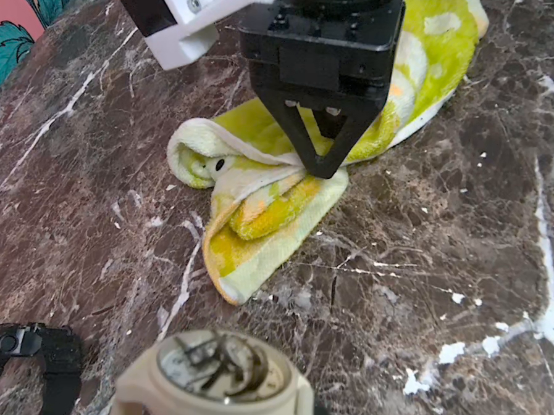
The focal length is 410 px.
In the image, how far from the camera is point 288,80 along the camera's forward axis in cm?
17.8

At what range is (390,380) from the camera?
0.216 metres

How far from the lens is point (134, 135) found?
1.305ft

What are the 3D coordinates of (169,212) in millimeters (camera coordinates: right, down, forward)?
(-83, 3, 331)

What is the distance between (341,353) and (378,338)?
2.2 cm

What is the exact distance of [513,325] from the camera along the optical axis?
0.685 feet

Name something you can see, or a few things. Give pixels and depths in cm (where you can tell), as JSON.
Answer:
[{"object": "towel", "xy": [281, 214], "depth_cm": 26.3}, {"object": "black watch", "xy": [11, 400], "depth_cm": 28.8}, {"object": "glassy dial", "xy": [212, 368]}, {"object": "cream watch", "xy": [210, 413]}]

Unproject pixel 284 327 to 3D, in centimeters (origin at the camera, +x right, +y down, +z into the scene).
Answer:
(0.5, 6.6, 25.0)

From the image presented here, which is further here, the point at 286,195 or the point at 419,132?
the point at 419,132

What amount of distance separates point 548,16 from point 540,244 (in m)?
0.192

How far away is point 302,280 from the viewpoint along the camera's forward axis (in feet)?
0.861

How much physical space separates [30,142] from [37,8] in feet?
0.903

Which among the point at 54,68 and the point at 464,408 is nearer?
the point at 464,408

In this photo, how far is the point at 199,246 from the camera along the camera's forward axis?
304 mm

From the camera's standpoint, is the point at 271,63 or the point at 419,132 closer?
the point at 271,63

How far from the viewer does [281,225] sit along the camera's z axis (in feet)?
0.873

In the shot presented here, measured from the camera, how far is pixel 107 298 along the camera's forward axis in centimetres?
30.7

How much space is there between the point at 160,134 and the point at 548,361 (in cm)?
33.2
